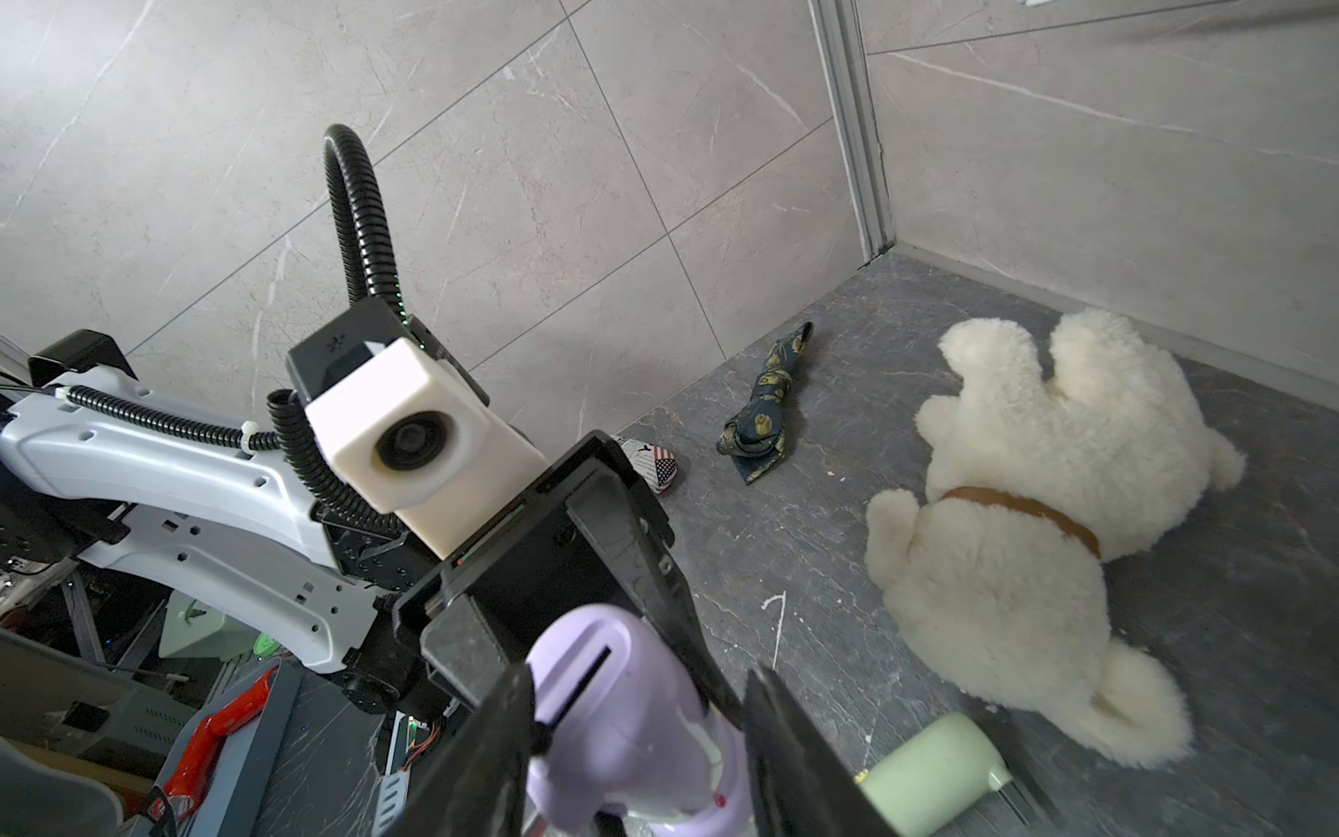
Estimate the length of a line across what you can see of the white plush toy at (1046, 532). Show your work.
Physical span ~ 23.3 cm
Endpoints: (1013, 707), (1090, 309)
Span in pixels = sqrt((1090 - 1013)**2 + (707 - 309)**2) = 405 px
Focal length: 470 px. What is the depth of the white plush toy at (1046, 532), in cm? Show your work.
Depth = focal length * physical span / span in pixels = 470 * 23.3 / 405 = 27.0 cm
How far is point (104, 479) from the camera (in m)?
0.270
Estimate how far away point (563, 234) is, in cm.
62.8
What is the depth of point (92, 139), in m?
0.473
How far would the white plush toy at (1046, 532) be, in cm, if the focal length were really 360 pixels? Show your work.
Depth = focal length * physical span / span in pixels = 360 * 23.3 / 405 = 20.7 cm
